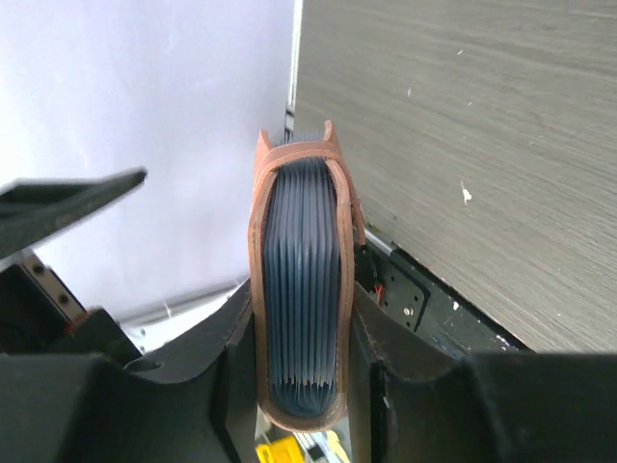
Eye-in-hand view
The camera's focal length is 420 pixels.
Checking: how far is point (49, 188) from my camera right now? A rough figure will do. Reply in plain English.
The image puts point (49, 188) at a depth of 193 mm.
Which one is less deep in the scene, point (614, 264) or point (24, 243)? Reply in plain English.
Checking point (614, 264) against point (24, 243), the one with less depth is point (24, 243).
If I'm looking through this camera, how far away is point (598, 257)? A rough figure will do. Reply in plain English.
The camera sees point (598, 257) at a depth of 303 mm.
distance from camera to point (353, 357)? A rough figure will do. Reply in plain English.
The z-distance from the camera to point (353, 357) is 110 mm.
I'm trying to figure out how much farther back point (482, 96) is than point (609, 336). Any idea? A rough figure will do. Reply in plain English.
The front-to-back separation from point (609, 336) back to point (482, 96) is 47 mm.
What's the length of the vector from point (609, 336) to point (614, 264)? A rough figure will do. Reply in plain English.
distance from point (609, 336) to point (614, 264) is roughly 57 mm
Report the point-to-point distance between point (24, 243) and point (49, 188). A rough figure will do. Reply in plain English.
The direct distance between point (24, 243) and point (49, 188) works out to 44 mm.
